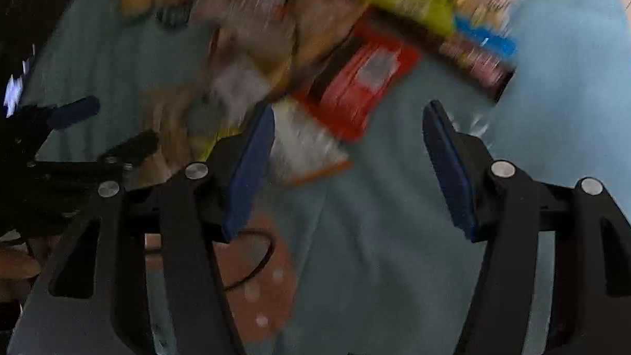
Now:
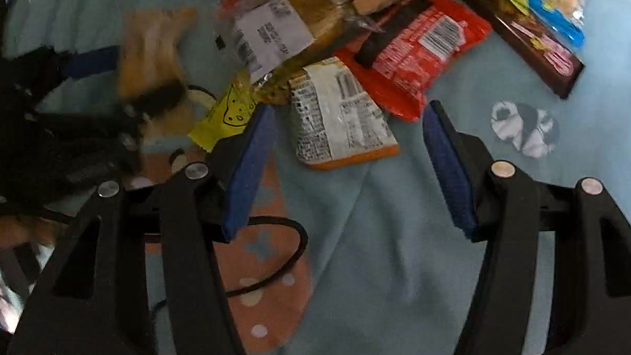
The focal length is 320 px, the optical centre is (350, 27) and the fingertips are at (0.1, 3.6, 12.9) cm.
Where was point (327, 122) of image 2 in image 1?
[288, 149]
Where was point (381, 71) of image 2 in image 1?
[327, 104]
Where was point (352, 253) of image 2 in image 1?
[324, 249]
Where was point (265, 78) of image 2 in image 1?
[239, 120]
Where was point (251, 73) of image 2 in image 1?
[228, 119]
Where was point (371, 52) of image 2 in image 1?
[320, 89]
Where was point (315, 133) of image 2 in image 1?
[280, 158]
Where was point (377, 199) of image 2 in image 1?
[338, 204]
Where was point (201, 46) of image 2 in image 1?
[193, 107]
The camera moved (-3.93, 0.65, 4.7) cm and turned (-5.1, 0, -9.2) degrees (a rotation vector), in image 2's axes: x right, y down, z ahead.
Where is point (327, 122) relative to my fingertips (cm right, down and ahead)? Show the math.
Same point in image 1: (288, 149)
Lens distortion: too large to triangulate
Depth by eye ~ 15.1 cm
Right of the camera = (x - centre x) * depth / focal length = (327 - 350) * 15.1 / 320 = -1.1 cm
Down from the camera = (y - centre y) * depth / focal length = (122 - 27) * 15.1 / 320 = 4.5 cm
From the fingertips = (right, down, depth) - fingertips = (-1.1, 4.5, 15.1) - (0.1, 3.6, 12.9) = (-1.2, 0.9, 2.2) cm
Would the fingertips close on that exact spot? no
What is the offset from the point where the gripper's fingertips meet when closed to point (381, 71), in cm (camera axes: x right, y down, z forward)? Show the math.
Same point in image 1: (327, 104)
Lens distortion: small
Corrected for the turn = (327, 104) rotated by (5.1, 0, 9.2) degrees = (318, 70)
Disparity in x = 318 - 381 = -63 px
Pixels from centre = 318 - 350 = -32 px
Depth = (focal length * move right - pixels from centre * move ahead) / disparity = (320 * (-3.93) - (-32) * 4.7) / (-63) = (-1257.6 - (-150.4)) / (-63) = -1107.2 / (-63) = 17.6 cm
Right of the camera = (x - centre x) * depth / focal length = (381 - 350) * 17.6 / 320 = 1.7 cm
Down from the camera = (y - centre y) * depth / focal length = (71 - 27) * 17.6 / 320 = 2.4 cm
From the fingertips = (right, down, depth) - fingertips = (1.7, 2.4, 17.6) - (0.1, 3.6, 12.9) = (1.6, -1.2, 4.7) cm
Would the fingertips close on that exact spot? no
